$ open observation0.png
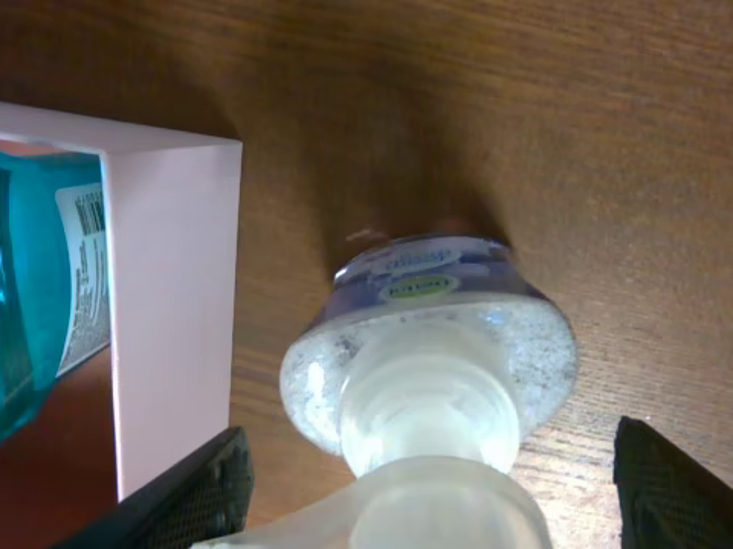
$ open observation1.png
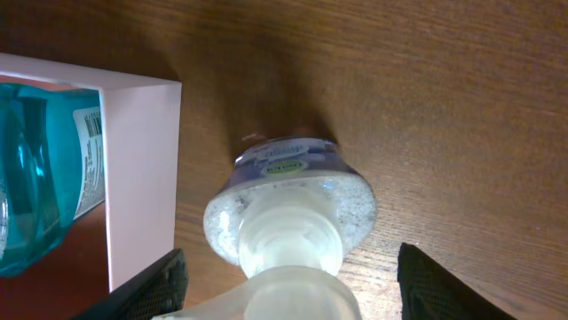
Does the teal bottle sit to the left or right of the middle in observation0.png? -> left
